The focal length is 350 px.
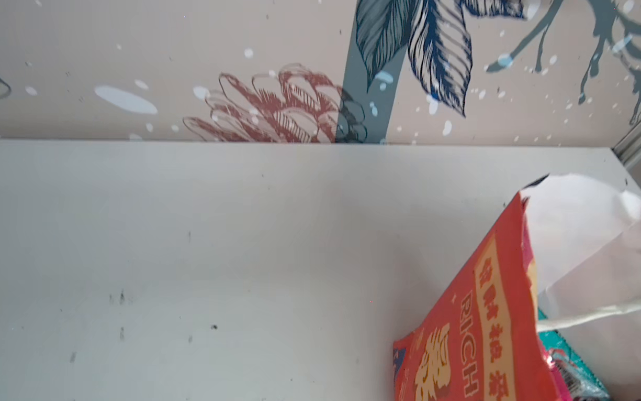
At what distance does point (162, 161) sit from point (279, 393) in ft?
1.053

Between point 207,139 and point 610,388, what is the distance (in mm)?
553

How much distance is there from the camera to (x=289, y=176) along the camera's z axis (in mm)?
523

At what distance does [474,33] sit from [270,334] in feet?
1.516

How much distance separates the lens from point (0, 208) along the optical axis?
0.448 metres

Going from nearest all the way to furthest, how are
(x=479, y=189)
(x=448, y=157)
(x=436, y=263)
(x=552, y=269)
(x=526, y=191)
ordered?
(x=526, y=191), (x=552, y=269), (x=436, y=263), (x=479, y=189), (x=448, y=157)

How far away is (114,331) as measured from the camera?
381 millimetres

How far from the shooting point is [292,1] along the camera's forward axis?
1.432ft

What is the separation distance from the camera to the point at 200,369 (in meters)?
0.367

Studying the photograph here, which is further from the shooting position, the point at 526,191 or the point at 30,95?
the point at 30,95

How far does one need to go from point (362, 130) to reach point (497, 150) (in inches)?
10.33

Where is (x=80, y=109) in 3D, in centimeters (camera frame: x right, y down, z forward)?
(-29.6, -10.4, 50.5)

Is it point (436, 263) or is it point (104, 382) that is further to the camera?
point (436, 263)

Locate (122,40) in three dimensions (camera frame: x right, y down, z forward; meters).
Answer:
(-0.218, -0.167, 0.450)

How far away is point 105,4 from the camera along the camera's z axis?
16.61 inches

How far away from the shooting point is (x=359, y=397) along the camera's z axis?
36.1cm

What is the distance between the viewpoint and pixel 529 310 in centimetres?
15.0

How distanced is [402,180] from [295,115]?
18.7cm

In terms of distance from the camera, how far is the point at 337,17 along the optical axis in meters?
0.455

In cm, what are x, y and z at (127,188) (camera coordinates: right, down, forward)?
(-23.3, -1.2, 48.2)

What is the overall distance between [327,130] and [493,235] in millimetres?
404

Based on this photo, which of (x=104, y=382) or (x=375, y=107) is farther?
(x=375, y=107)

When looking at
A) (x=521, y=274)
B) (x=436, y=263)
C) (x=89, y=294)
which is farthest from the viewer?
(x=436, y=263)
